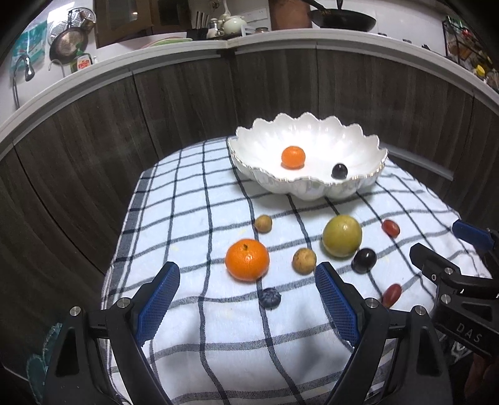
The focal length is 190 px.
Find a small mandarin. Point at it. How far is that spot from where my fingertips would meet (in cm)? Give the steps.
Where the fingertips would meet: pixel (246, 261), depth ≈ 13.1 cm
Small mandarin: pixel (293, 155), depth ≈ 32.3 cm
Ahead = object depth - fingertip depth = 32.3 - 13.1 = 19.2 cm
Right of the fingertips ≈ 8.3 cm
Down from the fingertips ≈ -13.5 cm
Straight-line distance = √(ahead² + right² + down²) = √(19.2² + 8.3² + (-13.5)²) = 24.9 cm
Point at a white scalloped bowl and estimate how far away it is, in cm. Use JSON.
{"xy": [328, 142], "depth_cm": 38.6}
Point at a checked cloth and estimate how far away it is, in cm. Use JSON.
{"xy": [217, 348], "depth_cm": 14.4}
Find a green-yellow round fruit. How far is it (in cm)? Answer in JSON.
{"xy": [342, 234], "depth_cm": 18.3}
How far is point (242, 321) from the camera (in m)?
0.162
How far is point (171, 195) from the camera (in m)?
0.334
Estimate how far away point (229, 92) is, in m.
0.729
